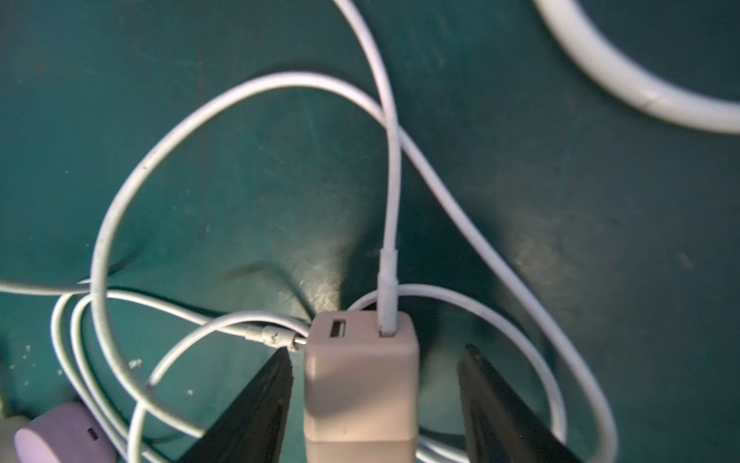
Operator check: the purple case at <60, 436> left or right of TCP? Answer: left
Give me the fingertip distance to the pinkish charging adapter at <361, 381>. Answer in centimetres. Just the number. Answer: 1.3
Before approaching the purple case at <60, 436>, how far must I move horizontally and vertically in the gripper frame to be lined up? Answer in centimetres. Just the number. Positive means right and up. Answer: -20.6, -10.7
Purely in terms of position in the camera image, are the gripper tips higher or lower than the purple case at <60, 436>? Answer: higher
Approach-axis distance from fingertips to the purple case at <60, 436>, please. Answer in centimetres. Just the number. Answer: 2.8
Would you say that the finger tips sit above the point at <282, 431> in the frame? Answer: yes
